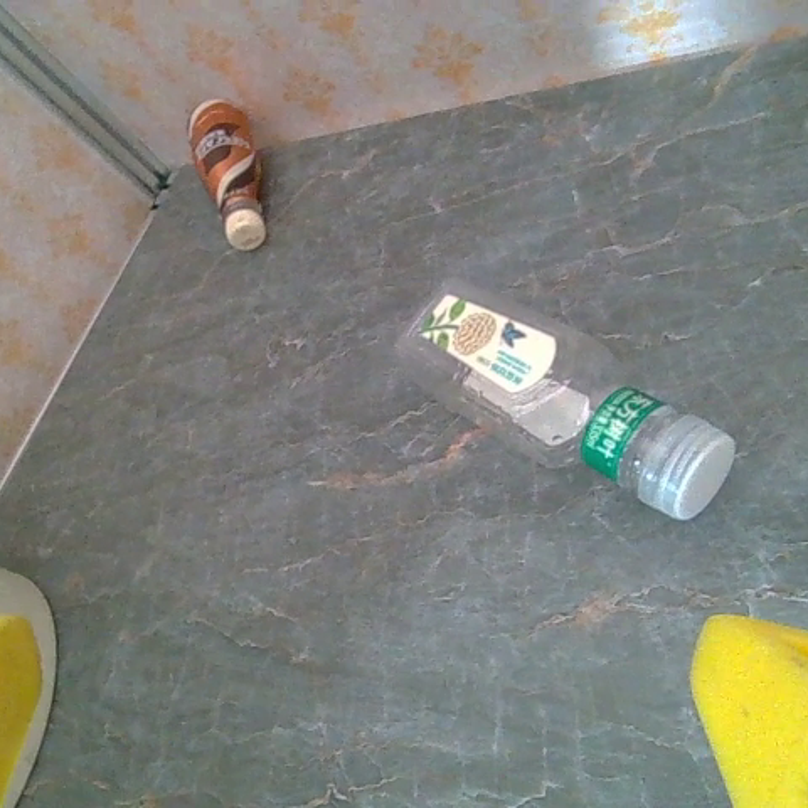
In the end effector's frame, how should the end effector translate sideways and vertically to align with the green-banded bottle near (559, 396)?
right 8.5 cm and down 5.2 cm
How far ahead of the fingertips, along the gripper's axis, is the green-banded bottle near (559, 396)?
roughly 18.9 cm
